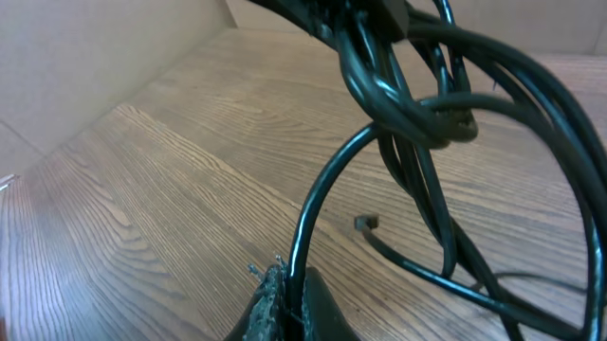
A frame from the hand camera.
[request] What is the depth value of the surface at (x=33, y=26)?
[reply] 0.656 m
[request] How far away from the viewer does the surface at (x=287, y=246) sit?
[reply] 0.349 m
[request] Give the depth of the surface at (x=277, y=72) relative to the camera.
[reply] 0.642 m
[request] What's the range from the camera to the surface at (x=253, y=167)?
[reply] 0.461 m
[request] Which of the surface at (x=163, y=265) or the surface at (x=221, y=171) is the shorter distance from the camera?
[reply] the surface at (x=163, y=265)
